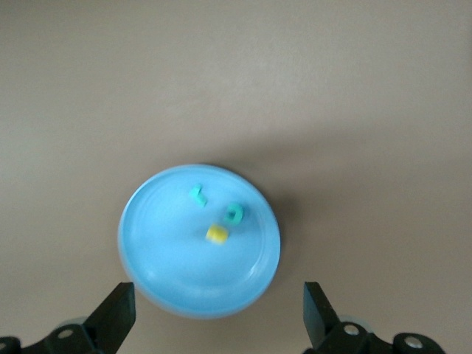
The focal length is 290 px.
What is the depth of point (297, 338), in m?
0.396
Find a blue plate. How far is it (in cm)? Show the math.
Position in the image: (200, 278)
Endpoints: (126, 204), (272, 277)
Size in pixels = √((272 - 126)² + (277 - 204)²) = 163 px
True size ≈ 19.9 cm
Distance = focal length × true size / size in pixels = 290 × 19.9 / 163 = 35.4 cm
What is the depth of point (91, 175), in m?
0.361
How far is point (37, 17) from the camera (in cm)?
32.2
